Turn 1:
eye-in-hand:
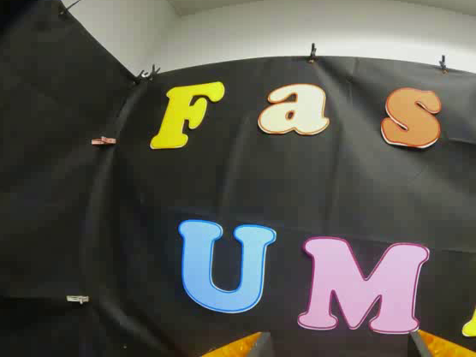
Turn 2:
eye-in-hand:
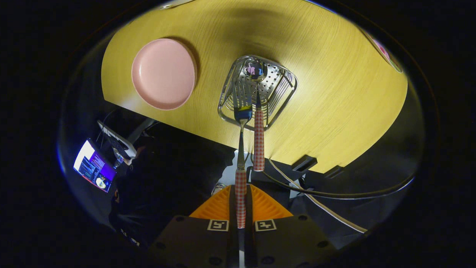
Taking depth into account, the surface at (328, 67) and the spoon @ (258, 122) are one hundred seventy-nine millimetres apart.
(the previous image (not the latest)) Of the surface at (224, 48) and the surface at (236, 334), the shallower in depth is the surface at (236, 334).
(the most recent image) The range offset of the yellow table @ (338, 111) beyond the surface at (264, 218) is one hundred thirty millimetres.
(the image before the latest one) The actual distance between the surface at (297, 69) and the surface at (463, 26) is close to eight hundred seventy-six millimetres.
